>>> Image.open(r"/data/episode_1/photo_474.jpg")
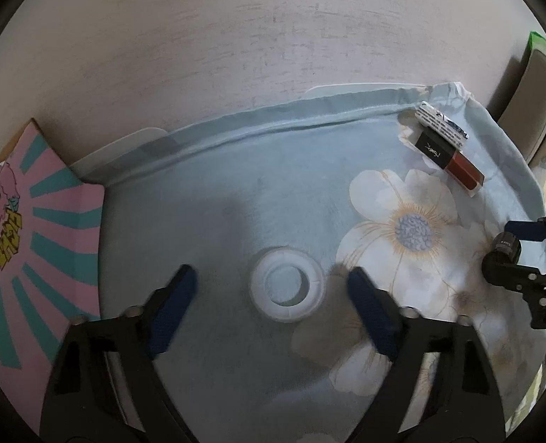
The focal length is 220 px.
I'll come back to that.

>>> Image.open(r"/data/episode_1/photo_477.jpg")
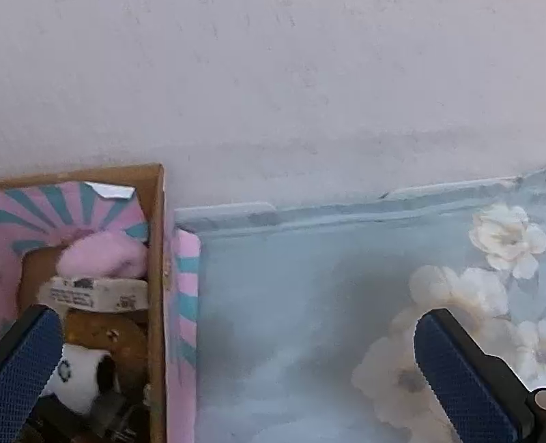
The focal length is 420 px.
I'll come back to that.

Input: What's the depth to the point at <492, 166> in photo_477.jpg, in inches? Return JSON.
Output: {"estimate_in": 17.5}
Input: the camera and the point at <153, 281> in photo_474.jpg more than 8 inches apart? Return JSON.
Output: {"estimate": false}
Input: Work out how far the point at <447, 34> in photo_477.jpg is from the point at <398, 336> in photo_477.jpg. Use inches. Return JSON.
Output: {"estimate_in": 10.7}
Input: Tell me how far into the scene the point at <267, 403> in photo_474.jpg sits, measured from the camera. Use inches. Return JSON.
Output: {"estimate_in": 3.5}
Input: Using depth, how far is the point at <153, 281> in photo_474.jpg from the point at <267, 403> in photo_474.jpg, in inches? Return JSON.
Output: {"estimate_in": 4.0}
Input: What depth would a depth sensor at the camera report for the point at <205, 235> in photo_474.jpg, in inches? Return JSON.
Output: {"estimate_in": 5.3}
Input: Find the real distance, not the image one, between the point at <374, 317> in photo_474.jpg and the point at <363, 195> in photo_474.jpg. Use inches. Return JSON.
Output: {"estimate_in": 3.6}
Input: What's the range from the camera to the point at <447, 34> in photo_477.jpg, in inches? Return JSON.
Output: {"estimate_in": 11.8}
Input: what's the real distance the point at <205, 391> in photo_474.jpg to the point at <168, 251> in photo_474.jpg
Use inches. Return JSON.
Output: {"estimate_in": 3.6}
